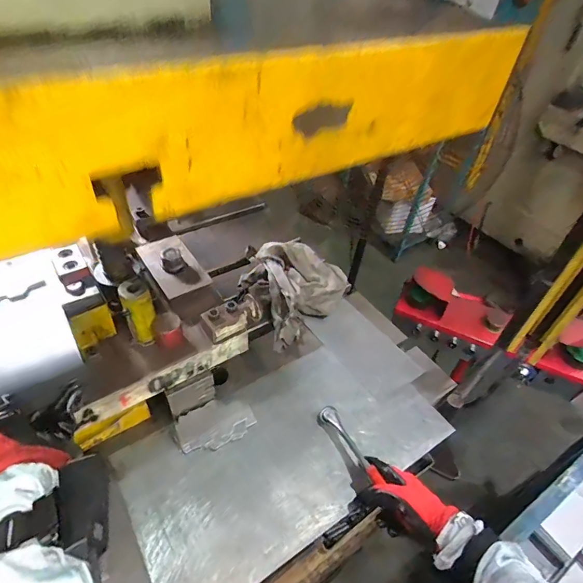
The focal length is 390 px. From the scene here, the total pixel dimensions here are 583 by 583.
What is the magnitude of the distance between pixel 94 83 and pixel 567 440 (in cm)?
216.9

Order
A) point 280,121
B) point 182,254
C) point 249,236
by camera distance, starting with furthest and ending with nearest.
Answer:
point 249,236 → point 182,254 → point 280,121

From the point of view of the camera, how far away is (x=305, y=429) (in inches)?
25.78

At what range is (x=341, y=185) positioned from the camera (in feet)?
8.74

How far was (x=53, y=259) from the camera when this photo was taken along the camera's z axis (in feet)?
1.88

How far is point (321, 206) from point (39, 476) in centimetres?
272.6

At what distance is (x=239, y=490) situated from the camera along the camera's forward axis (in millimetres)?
580

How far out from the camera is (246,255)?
3.132 ft

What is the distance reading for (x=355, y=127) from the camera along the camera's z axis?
0.31m

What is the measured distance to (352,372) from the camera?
2.425 ft

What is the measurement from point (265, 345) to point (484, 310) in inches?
29.55

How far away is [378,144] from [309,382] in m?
0.48

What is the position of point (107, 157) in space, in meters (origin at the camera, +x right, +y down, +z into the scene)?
(-0.102, -0.074, 0.218)

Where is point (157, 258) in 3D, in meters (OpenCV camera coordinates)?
(-0.232, -0.058, 0.684)

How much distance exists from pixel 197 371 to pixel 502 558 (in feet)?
1.48

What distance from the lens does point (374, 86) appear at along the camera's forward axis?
0.30 m

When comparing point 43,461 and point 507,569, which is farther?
point 507,569

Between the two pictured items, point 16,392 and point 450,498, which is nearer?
point 16,392

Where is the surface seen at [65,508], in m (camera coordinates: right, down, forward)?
(-0.169, 0.161, 0.293)

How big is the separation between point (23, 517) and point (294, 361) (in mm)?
504

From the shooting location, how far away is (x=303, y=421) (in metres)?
0.66

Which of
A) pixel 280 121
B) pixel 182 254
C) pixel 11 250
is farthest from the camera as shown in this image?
pixel 182 254

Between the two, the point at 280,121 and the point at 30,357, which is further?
the point at 30,357
